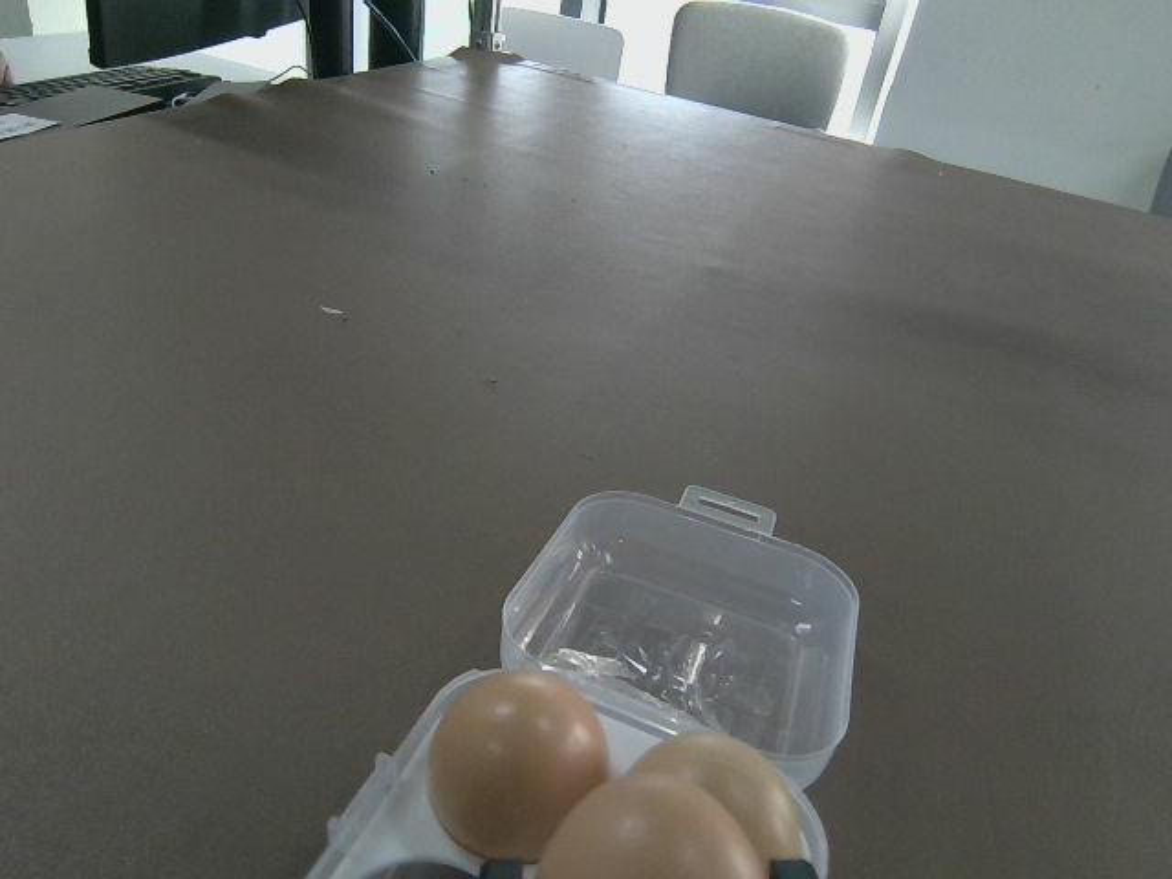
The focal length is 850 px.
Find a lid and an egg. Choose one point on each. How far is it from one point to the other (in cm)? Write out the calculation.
Lid: at (689, 618), depth ≈ 29.8 cm
Egg: at (519, 742), depth ≈ 18.0 cm
Gap in the image plane ≈ 5.0 cm
Depth gap = 29.8 − 18.0 = 11.8 cm
Straight-line distance = √(gap in the image plane² + depth gap²) = √(5.0² + 11.8²) = 12.8 cm
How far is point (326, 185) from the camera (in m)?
0.626
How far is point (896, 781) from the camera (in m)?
0.259
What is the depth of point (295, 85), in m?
0.858
